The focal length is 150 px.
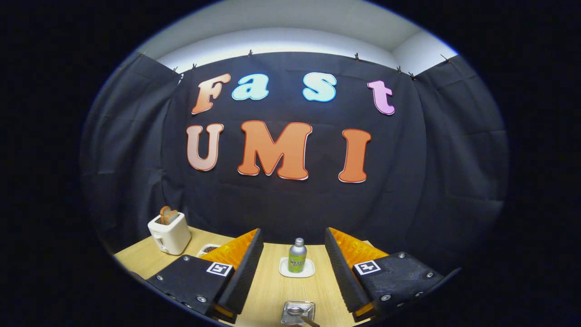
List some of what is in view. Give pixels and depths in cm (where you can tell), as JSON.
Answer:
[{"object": "small white tray", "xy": [310, 268], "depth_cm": 46.1}, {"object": "white toaster", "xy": [169, 233]}, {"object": "small shiny square dish", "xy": [297, 312]}, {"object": "small white bowl", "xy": [208, 249]}]

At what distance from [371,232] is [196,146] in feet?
3.918

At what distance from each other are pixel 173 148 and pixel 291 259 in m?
1.031

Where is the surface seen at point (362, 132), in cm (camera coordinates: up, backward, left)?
(21.1, -66.4, -34.0)

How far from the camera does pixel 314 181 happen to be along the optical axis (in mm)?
710

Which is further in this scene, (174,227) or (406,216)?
(406,216)

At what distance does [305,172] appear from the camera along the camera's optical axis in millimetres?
708

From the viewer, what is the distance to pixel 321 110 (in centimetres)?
67.3

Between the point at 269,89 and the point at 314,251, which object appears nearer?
the point at 314,251

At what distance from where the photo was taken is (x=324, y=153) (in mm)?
691

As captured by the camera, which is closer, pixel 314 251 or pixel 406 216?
pixel 314 251

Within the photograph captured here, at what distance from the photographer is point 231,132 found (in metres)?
0.723

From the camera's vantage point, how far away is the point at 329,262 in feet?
1.654

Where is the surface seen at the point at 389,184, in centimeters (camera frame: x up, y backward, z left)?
(-9.3, -68.2, -51.3)

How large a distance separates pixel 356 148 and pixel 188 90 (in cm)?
119.3

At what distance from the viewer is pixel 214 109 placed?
0.719m

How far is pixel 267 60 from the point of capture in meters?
0.675

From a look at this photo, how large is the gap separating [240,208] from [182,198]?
51.9cm
